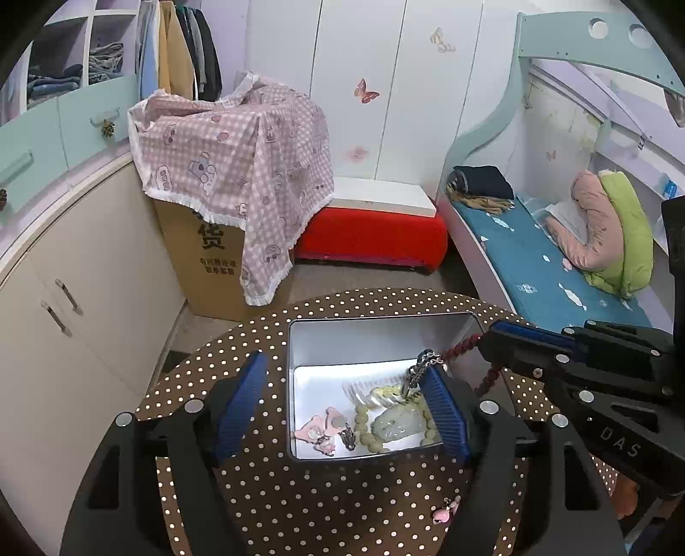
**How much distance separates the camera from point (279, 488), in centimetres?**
around 14.7 centimeters

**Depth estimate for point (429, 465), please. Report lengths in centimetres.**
around 16.6 centimeters

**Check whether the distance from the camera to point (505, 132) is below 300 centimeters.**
yep

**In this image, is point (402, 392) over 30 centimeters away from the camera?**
nope

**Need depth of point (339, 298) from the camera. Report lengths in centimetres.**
around 28.9 centimeters

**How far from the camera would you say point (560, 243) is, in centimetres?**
around 104.1 centimeters

